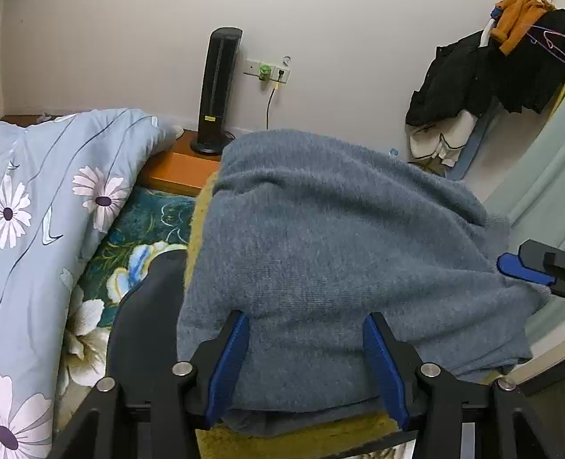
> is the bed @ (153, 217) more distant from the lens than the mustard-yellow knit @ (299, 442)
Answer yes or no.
yes
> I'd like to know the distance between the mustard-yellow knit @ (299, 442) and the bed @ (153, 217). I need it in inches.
19.0 inches
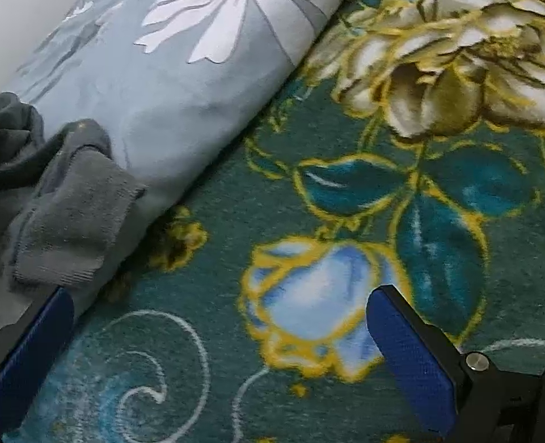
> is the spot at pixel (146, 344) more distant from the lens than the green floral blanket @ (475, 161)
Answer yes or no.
yes
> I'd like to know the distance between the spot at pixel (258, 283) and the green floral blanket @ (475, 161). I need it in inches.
4.8 inches
